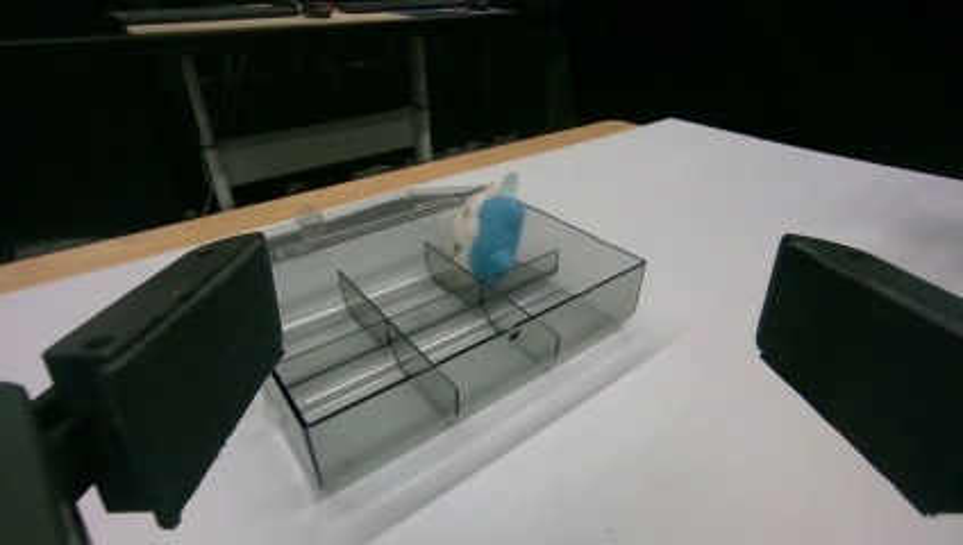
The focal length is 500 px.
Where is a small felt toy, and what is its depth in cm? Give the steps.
Location: (489, 221)
Edge pixels: (455, 223), (520, 228)
Span in pixels = sqrt((520 - 455)^2 + (228 - 223)^2) = 65 px
Actual span ≈ 4.1 cm
Depth = focal length * actual span / span in pixels = 500 * 4.1 / 65 = 31.5 cm
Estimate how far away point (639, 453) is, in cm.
20.7
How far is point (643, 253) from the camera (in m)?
0.358
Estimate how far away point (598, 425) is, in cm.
22.0
